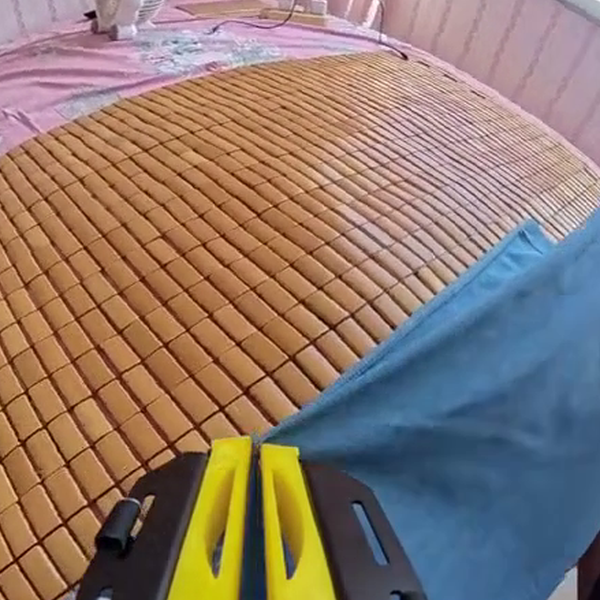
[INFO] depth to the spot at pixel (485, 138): 61.7cm
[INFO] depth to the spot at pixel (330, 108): 56.3cm
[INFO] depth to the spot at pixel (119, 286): 30.9cm
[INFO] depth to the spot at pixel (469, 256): 39.1cm
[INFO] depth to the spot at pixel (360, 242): 37.0cm
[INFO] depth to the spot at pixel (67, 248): 33.0cm
